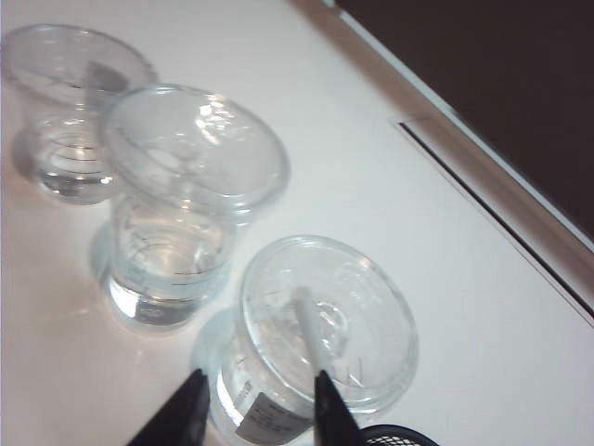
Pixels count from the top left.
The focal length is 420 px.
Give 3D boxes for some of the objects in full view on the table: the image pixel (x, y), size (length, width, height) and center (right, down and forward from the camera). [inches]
- clear glass cup: [192, 167], [3.5, 3.1, 5.9], [-3.0, 0.3, 10.2] in

